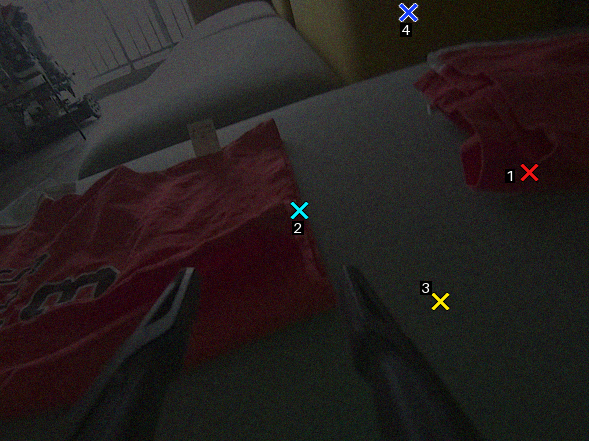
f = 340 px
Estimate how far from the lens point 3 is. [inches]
Around 6.6 inches.
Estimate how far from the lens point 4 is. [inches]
Roughly 21.0 inches.
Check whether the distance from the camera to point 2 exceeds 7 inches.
Yep.
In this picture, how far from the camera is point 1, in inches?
The camera is 7.7 inches from point 1.
